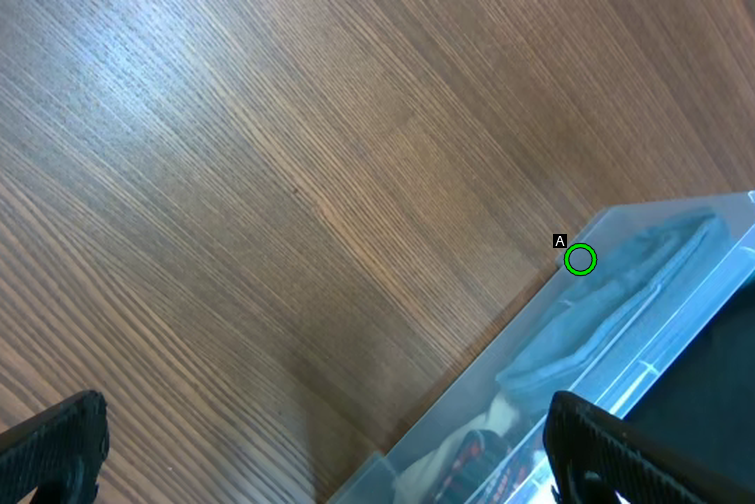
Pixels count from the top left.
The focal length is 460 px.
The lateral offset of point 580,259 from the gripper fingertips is 0.188 m to the right.
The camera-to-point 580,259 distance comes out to 0.339 m.
